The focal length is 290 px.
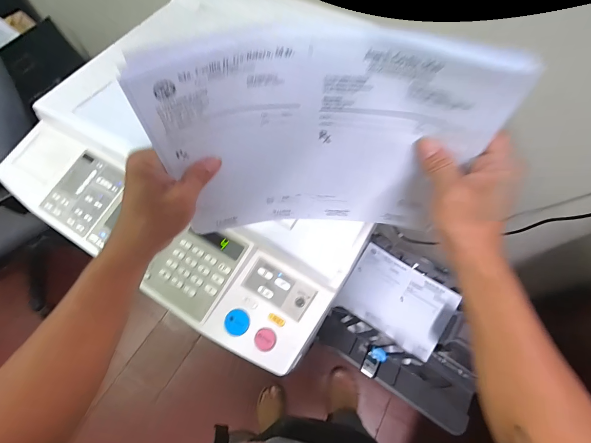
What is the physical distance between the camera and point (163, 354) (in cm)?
125.9

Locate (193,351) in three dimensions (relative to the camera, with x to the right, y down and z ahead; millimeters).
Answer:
(-446, 569, 1285)

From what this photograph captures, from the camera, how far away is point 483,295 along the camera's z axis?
0.809 ft

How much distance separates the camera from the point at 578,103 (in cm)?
61.8

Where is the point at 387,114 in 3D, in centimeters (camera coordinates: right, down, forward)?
(8.0, -9.4, 25.6)

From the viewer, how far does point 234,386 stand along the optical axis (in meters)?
1.252

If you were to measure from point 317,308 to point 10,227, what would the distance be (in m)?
1.225

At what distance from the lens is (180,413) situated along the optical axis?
3.949 feet

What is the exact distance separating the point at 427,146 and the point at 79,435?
1477 millimetres

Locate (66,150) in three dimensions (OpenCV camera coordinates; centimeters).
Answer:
(-39.3, -12.2, 50.5)

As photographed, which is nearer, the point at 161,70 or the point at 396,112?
the point at 161,70

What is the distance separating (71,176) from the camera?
0.500m

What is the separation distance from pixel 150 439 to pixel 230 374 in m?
0.360

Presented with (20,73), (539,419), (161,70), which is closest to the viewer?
(161,70)

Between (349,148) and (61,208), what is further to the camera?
(61,208)

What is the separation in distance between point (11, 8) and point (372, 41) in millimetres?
1789

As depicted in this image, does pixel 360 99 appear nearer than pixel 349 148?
Yes

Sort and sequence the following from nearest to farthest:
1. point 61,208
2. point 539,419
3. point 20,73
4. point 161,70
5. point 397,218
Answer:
point 161,70 < point 539,419 < point 397,218 < point 61,208 < point 20,73

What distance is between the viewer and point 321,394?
1.162 metres

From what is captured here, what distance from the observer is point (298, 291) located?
0.408m

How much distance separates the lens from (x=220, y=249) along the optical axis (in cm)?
43.6

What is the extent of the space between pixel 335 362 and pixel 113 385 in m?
0.901

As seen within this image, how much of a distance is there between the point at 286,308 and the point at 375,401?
39.88 inches
